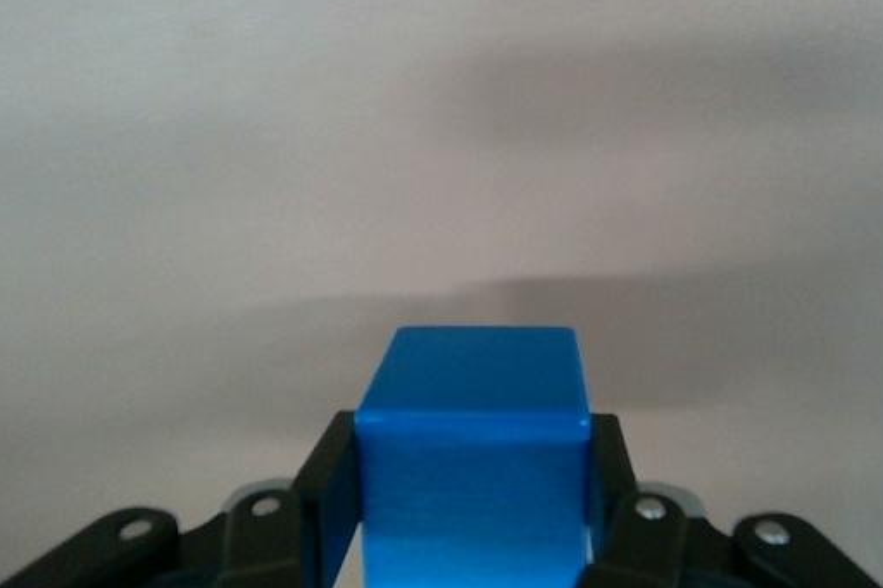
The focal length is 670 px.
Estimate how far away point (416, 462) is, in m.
0.139
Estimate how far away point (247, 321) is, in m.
0.235
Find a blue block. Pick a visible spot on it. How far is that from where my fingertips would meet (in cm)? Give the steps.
Where the fingertips would meet: pixel (481, 450), depth ≈ 16.4 cm
Blue block: pixel (469, 480), depth ≈ 14.0 cm
Forward = object depth - fingertip depth = 14.0 - 16.4 = -2.4 cm
Right of the fingertips ≈ -0.1 cm
Down from the fingertips ≈ -0.3 cm
Total distance = √(forward² + right² + down²) = √((-2.4)² + (-0.1)² + (-0.3)²) = 2.4 cm
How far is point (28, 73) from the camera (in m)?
0.212
